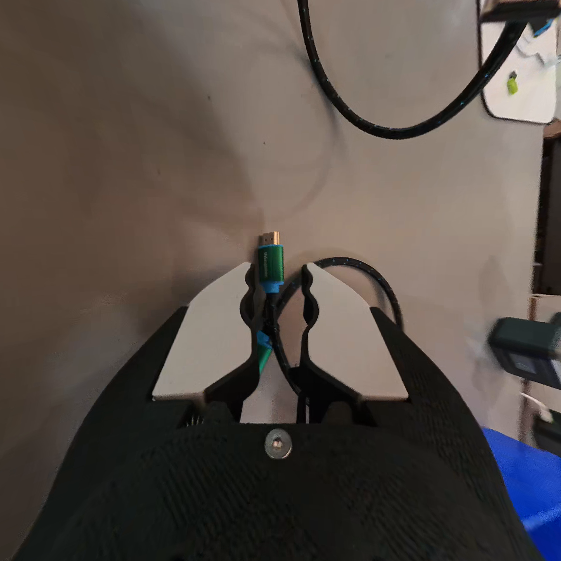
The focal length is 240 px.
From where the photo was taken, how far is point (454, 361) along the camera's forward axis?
273mm

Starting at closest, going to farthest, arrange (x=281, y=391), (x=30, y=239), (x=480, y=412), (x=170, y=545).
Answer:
(x=170, y=545) < (x=30, y=239) < (x=281, y=391) < (x=480, y=412)

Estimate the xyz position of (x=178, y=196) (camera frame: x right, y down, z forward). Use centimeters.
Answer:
(-6.4, -5.2, 14.7)

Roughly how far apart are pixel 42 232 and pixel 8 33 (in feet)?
0.311

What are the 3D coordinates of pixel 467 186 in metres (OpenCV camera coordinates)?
(0.209, -0.105, 0.263)

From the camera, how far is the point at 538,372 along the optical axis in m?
0.275

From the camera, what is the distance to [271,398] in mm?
181

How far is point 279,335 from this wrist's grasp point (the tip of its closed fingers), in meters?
0.051

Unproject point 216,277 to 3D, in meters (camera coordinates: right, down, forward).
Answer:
(-0.044, -0.002, 0.159)

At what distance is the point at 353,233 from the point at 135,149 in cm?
16.5

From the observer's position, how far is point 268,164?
6.66 inches

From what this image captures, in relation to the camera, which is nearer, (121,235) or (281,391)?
(121,235)

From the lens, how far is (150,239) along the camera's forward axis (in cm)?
14.2

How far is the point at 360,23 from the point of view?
19.3cm

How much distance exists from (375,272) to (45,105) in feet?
0.777

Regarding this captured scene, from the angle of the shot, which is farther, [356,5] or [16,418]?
[356,5]

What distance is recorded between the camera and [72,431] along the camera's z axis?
13.2 cm

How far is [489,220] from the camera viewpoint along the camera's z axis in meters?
0.283

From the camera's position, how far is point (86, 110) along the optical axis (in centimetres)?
12.7

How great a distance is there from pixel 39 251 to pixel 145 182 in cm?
6.5

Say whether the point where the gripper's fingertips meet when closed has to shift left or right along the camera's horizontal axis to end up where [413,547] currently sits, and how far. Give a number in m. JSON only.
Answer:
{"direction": "right", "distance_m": 0.022}

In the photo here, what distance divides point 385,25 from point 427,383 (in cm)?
28.9

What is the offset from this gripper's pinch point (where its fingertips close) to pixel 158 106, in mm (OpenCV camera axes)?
(-72, -96, -4)

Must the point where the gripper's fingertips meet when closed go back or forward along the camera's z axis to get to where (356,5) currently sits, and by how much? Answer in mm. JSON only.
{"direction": "forward", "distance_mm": 46}

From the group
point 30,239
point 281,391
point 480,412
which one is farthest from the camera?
point 480,412

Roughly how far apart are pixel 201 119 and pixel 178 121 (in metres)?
0.014

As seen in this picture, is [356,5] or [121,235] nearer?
[121,235]
